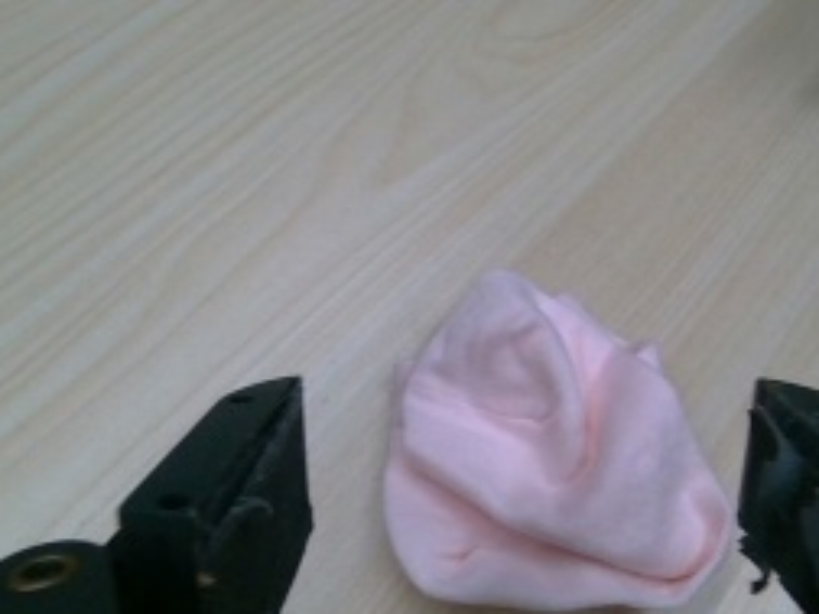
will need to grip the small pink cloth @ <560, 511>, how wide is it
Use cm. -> 8.2
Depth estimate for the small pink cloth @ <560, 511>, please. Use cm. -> 18.1
